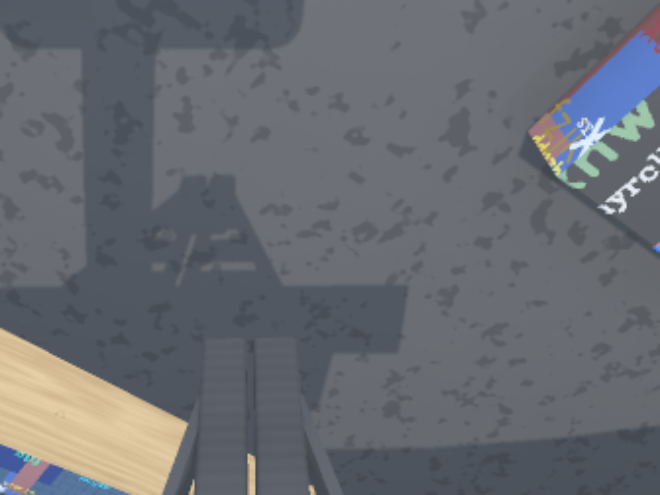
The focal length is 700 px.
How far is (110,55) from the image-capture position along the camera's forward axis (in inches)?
7.28

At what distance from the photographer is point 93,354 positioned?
25.3 centimetres

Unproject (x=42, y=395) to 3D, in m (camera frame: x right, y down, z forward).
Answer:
(-0.111, 0.057, 0.265)

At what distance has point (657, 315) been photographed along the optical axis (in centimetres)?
25.8

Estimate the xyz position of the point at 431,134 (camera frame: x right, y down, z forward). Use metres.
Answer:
(0.029, -0.033, 0.207)

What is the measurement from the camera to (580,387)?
27.9 cm

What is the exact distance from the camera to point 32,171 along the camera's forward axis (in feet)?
0.67

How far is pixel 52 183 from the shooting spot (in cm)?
20.8

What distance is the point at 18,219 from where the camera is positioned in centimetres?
21.5

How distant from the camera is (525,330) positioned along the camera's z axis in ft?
0.85

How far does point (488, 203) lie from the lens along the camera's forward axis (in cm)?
22.4
